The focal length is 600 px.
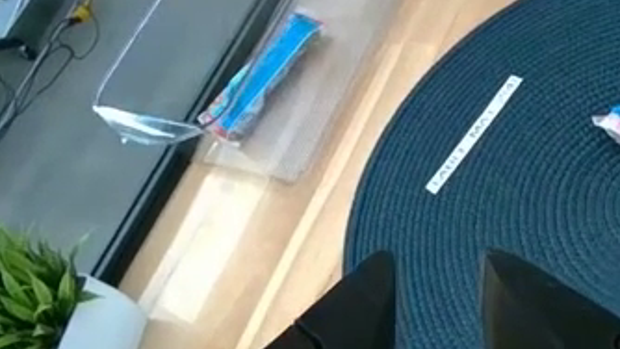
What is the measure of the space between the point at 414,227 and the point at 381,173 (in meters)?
0.053

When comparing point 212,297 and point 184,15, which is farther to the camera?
point 184,15

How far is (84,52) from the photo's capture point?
297.8 centimetres

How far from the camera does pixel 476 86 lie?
0.406 meters

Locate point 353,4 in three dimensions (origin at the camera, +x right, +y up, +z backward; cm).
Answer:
(3.9, 14.8, -52.2)

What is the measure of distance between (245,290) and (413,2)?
0.263 m

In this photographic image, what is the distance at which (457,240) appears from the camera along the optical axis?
0.354 metres

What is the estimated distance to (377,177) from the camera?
0.410m

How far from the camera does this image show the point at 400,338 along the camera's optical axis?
1.122ft

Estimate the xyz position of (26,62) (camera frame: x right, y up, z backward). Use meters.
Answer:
(-1.474, 0.590, -3.269)

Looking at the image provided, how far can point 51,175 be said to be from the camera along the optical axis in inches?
100.09

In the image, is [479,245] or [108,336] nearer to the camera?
[479,245]

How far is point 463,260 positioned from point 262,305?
0.142 metres

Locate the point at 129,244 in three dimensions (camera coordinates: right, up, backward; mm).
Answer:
(-148, -57, -511)

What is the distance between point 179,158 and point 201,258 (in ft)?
0.350

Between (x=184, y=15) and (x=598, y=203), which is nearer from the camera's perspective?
(x=598, y=203)

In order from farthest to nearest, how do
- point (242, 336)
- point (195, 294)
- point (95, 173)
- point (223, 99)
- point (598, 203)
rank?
point (95, 173)
point (223, 99)
point (195, 294)
point (242, 336)
point (598, 203)

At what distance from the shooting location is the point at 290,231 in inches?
16.98

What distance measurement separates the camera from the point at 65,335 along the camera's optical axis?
0.397m

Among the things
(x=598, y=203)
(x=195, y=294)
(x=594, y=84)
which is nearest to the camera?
(x=598, y=203)

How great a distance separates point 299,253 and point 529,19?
230 millimetres

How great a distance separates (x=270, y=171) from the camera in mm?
472

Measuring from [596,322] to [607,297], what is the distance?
25.2 centimetres
